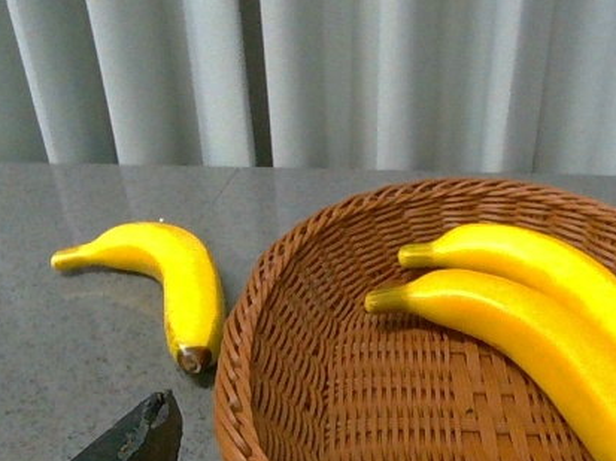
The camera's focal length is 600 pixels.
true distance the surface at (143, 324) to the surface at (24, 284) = 11.7 cm
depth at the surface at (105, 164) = 68.0 cm
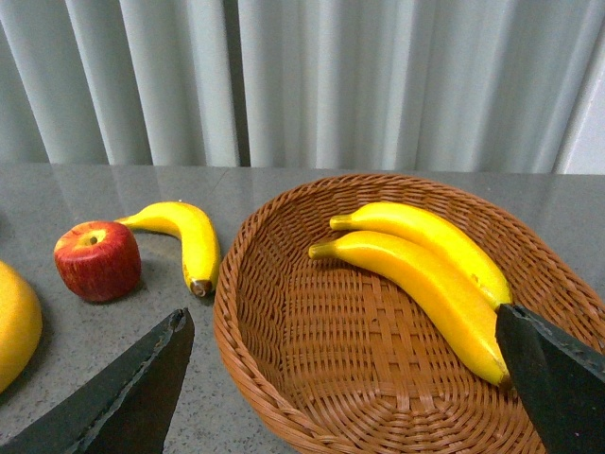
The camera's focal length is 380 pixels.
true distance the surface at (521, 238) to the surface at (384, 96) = 35.5 cm
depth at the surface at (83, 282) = 32.2 cm
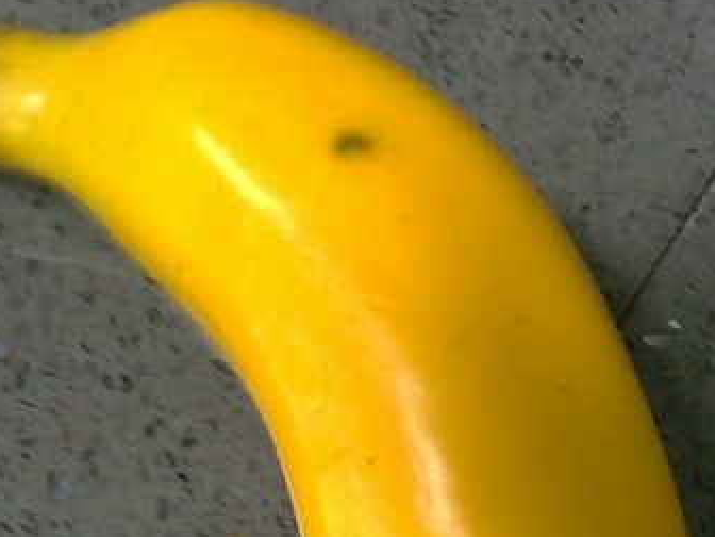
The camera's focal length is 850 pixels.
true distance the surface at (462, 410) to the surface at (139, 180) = 4.1 cm
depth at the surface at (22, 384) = 11.9 cm
